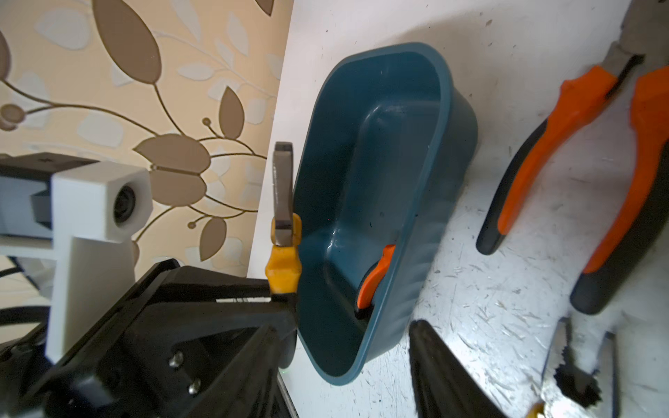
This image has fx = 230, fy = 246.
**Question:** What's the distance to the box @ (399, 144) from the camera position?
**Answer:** 22.6 centimeters.

